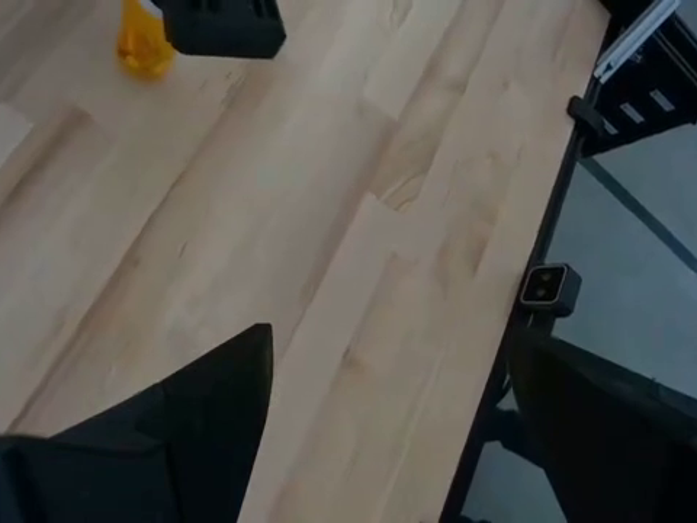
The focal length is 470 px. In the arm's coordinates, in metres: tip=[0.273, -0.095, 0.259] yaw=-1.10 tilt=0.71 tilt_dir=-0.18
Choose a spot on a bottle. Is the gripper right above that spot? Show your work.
Bottle: at (144, 48)
Spot straight below the gripper: (196, 356)
Gap right in the picture ~ -0.055 m
Gap up in the picture ~ 0.213 m
Picture right, in the arm's axes = (cos(yaw), sin(yaw)) = (cos(-1.10), sin(-1.10)) = (0.454, -0.891)
Picture up, in the arm's axes = (-sin(yaw), cos(yaw)) = (0.891, 0.454)
Move = gap right * picture right + gap up * picture up = -0.055 * (0.454, -0.891) + 0.213 * (0.891, 0.454) = (0.165, 0.146) m
Target = tip + move = (0.273, -0.095) + (0.165, 0.146) = (0.438, 0.051) m
Length of the move = sqrt(0.165**2 + 0.146**2) = 0.220 m
Lined up (within 0.02 m)? 0.220 >= 0.02, so no
